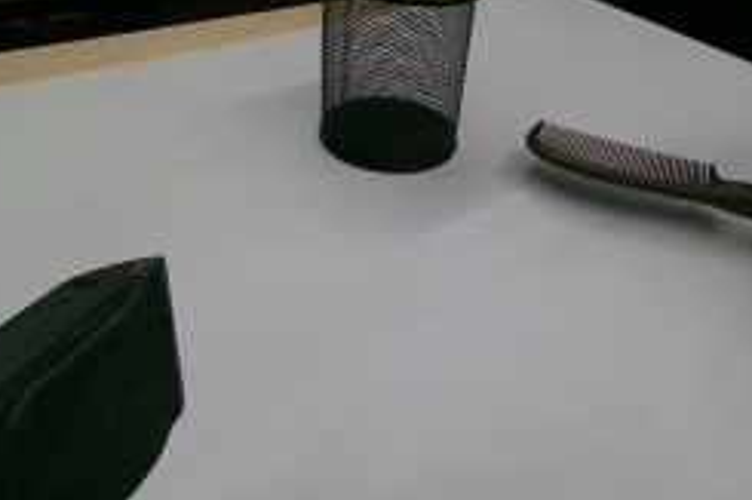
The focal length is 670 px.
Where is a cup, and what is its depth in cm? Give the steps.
Location: (394, 90)
Opposite edges: (323, 59), (465, 59)
Apparent span = 465 - 323 = 142 px
Real span ≈ 7.4 cm
Depth = focal length * real span / apparent span = 670 * 7.4 / 142 = 34.9 cm
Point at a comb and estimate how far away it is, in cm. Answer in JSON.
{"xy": [636, 167], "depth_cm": 37.0}
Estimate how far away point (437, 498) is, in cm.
22.4
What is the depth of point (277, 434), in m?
0.235
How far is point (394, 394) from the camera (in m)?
0.257
